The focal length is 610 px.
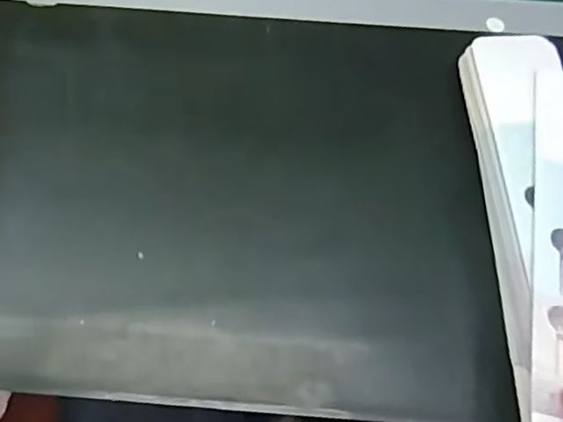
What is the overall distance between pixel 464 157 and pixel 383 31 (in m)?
0.116

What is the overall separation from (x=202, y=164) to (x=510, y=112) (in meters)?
0.223

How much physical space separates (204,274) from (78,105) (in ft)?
0.546

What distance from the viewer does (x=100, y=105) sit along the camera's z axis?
1.510 feet

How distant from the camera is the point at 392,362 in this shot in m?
0.422

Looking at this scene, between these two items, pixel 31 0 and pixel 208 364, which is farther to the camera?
pixel 31 0

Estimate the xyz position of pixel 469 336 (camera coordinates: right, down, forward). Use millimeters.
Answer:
(118, 79, 428)

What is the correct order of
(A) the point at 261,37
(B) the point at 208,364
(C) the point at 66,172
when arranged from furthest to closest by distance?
1. (A) the point at 261,37
2. (C) the point at 66,172
3. (B) the point at 208,364

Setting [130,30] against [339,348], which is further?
[130,30]

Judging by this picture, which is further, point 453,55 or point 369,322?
point 453,55

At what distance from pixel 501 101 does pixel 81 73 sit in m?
0.313

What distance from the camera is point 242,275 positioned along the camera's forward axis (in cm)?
44.3

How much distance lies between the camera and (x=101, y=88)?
0.462 m

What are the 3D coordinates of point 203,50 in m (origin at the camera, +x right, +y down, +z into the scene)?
(-0.065, -0.133, 0.483)

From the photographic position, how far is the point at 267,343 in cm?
40.8

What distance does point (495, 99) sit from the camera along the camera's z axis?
1.492ft

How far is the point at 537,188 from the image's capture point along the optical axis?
43.6 cm

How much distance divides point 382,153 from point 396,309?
0.382ft

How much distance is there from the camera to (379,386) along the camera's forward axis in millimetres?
416

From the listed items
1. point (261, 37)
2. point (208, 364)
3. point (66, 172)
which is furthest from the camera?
point (261, 37)

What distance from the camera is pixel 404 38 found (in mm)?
492

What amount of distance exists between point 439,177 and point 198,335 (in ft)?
0.694

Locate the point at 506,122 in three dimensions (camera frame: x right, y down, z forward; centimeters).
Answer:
(15.3, -6.4, 45.0)
